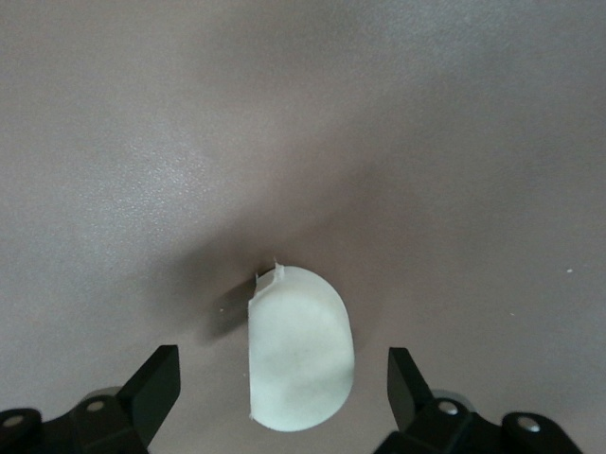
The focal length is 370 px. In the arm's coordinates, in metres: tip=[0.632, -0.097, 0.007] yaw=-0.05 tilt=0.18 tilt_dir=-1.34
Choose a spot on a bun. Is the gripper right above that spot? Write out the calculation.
Bun: at (301, 351)
Going straight down, the gripper lands at: (282, 369)
Gap right in the image ≈ 0.008 m
Gap up in the image ≈ 0.025 m
Image right, in the arm's axes = (cos(yaw), sin(yaw)) = (cos(-0.05), sin(-0.05)) = (0.999, -0.050)
Image up, in the arm's axes = (-sin(yaw), cos(yaw)) = (0.050, 0.999)
Move = gap right × image right + gap up × image up = 0.008 × (0.999, -0.050) + 0.025 × (0.050, 0.999) = (0.009, 0.025) m
Goal = tip + move = (0.632, -0.097) + (0.009, 0.025) = (0.641, -0.072) m
Distance to move = √(0.009² + 0.025²) = 0.027 m
Lined up (within 0.02 m)? 0.027 ≥ 0.02, so no
